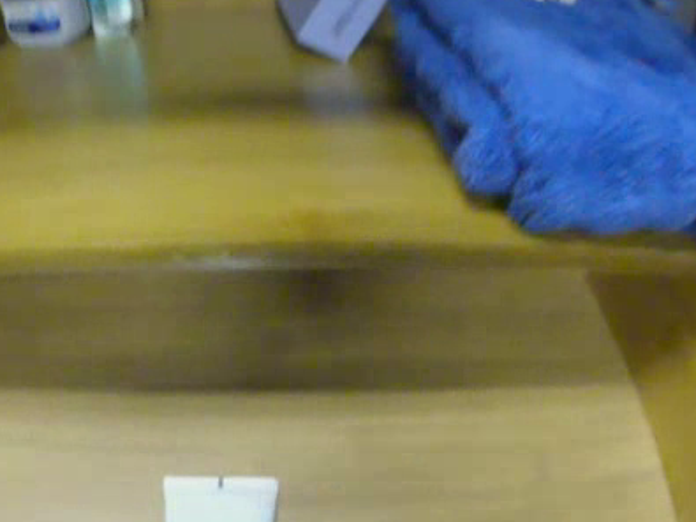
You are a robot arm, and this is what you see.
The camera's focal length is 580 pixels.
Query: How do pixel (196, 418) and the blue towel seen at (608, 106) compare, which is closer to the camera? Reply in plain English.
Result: The blue towel seen at (608, 106) is in front.
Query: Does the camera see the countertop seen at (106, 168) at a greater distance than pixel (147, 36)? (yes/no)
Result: no
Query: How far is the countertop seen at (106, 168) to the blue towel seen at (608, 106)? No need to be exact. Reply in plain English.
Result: About 7 inches.
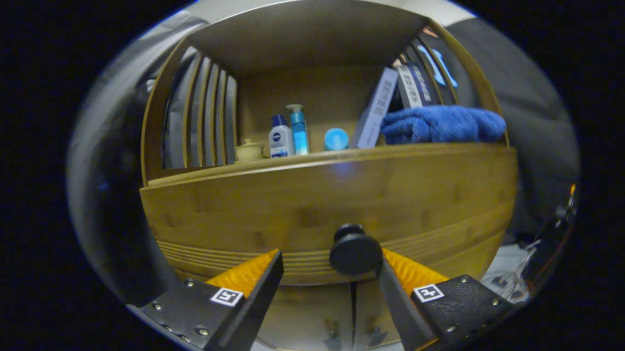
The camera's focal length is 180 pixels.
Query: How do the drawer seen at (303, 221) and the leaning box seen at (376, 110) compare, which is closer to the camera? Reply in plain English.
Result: The drawer is in front.
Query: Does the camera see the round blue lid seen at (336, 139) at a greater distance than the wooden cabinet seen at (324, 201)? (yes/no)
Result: yes
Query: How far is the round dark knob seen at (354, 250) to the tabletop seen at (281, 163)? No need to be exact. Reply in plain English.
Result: About 4 inches.
